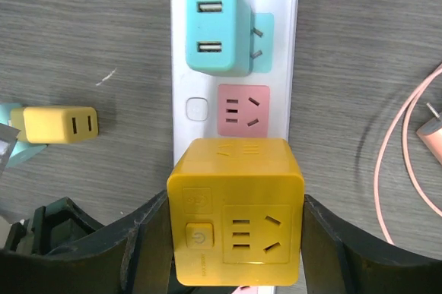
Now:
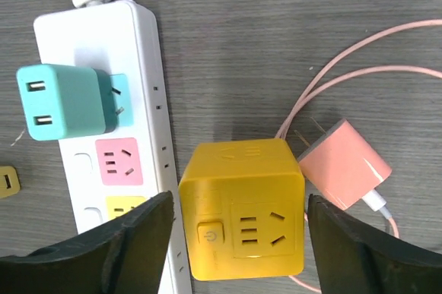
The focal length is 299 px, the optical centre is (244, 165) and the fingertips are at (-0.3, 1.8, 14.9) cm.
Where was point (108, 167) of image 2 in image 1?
[228, 115]
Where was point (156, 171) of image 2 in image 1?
[286, 124]
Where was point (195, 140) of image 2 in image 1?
[315, 99]
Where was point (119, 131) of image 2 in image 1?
[251, 76]
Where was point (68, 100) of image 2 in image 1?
[239, 29]
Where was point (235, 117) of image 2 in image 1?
[363, 80]
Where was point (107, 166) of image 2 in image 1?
[227, 114]
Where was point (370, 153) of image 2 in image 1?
out of view
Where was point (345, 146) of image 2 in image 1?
out of view
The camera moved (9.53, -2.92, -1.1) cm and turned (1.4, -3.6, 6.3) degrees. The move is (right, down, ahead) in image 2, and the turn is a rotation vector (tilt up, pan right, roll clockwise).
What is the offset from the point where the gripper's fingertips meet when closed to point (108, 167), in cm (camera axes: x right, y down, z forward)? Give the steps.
Match in image 1: (228, 115)
Lens distortion: small
Corrected for the turn = (228, 115) rotated by (-1.4, 3.6, -6.3) degrees = (242, 124)
Shift in x = 242 - 108 = 134 px
Pixels from centre = 242 - 244 = -2 px
Depth = (focal length * move right - pixels from centre * move ahead) / shift = (299 * 9.53 - (-2) * (-1.1)) / 134 = (2849.47 - 2.2) / 134 = 2847.27 / 134 = 21.2 cm
Right of the camera = (x - centre x) * depth / focal length = (108 - 244) * 21.2 / 299 = -9.6 cm
Down from the camera = (y - centre y) * depth / focal length = (167 - 165) * 21.2 / 299 = 0.1 cm
From the fingertips = (right, down, depth) - fingertips = (-9.6, 0.1, 21.2) - (-0.3, 1.8, 14.9) = (-9.3, -1.7, 6.3) cm
Between the fingers? no
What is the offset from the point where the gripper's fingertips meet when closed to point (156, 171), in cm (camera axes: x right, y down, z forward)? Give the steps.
Match in image 1: (286, 124)
Lens distortion: small
Corrected for the turn = (286, 124) rotated by (-1.4, 3.6, -6.3) degrees = (301, 126)
Shift in x = 301 - 156 = 145 px
Pixels from centre = 301 - 244 = 57 px
Depth = (focal length * move right - pixels from centre * move ahead) / shift = (299 * 9.53 - 57 * (-1.1)) / 145 = (2849.47 - (-62.7)) / 145 = 2912.17 / 145 = 20.1 cm
Right of the camera = (x - centre x) * depth / focal length = (156 - 244) * 20.1 / 299 = -5.9 cm
Down from the camera = (y - centre y) * depth / focal length = (171 - 165) * 20.1 / 299 = 0.4 cm
From the fingertips = (right, down, depth) - fingertips = (-5.9, 0.4, 20.1) - (-0.3, 1.8, 14.9) = (-5.6, -1.4, 5.2) cm
Between the fingers? no
